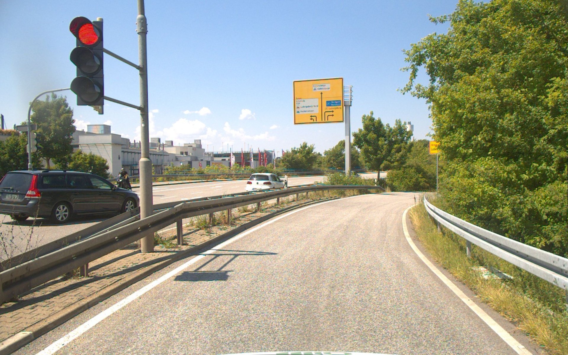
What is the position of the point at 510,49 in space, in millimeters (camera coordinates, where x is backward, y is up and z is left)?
(-10015, 2493, -4654)

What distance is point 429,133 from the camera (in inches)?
610

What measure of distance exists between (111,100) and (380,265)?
17.0 feet

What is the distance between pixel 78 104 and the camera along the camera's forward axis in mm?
6607

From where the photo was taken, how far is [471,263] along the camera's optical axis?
7543 mm

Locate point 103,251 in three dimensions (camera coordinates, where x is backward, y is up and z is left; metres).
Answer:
(-6.64, -1.03, 2.57)

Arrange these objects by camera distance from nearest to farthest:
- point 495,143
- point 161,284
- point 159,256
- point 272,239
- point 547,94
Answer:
point 161,284 < point 159,256 < point 547,94 < point 495,143 < point 272,239

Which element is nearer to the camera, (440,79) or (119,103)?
(119,103)

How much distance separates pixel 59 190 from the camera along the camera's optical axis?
13.7 m

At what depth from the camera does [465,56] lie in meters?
12.0

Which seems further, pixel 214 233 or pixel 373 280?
pixel 214 233

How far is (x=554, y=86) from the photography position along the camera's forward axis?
8.13 metres

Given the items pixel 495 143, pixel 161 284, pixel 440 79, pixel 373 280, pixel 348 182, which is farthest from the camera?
pixel 348 182

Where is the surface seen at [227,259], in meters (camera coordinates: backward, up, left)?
(-8.51, -1.44, 1.08)

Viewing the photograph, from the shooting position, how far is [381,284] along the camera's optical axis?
23.1 ft

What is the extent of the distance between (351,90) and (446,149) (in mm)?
26648

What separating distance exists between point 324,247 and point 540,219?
4224 millimetres

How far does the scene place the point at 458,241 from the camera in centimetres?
1010

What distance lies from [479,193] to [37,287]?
337 inches

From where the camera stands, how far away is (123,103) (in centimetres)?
769

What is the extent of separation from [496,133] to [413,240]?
3.77 metres

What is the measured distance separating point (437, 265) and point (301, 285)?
10.4 ft

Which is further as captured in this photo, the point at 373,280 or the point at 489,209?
the point at 489,209
